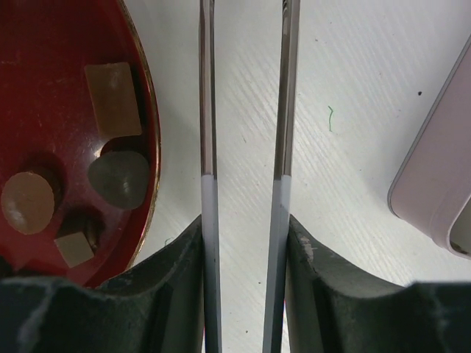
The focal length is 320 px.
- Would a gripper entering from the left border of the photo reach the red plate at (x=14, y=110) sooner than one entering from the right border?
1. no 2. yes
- 2.
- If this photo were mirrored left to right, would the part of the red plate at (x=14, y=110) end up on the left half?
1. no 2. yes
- 1.
